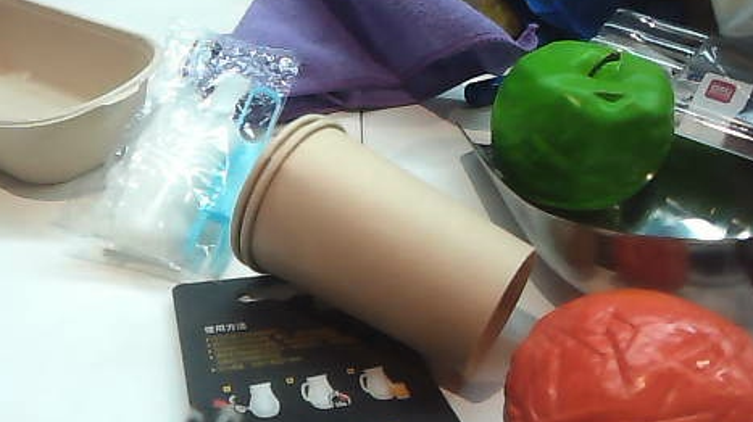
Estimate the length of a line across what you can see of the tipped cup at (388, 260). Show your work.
True span ≈ 5.7 cm
Edges: (354, 316), (434, 189)
Span in pixels = √((434 - 354)² + (316 - 189)²) = 150 px
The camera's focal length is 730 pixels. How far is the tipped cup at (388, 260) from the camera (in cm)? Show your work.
Depth = focal length · true span / span in pixels = 730 · 5.7 / 150 = 27.7 cm
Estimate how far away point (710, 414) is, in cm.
18.5
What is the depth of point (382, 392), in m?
0.27
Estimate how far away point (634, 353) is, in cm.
19.5
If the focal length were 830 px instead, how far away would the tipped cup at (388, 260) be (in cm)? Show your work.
Depth = focal length · true span / span in pixels = 830 · 5.7 / 150 = 31.5 cm
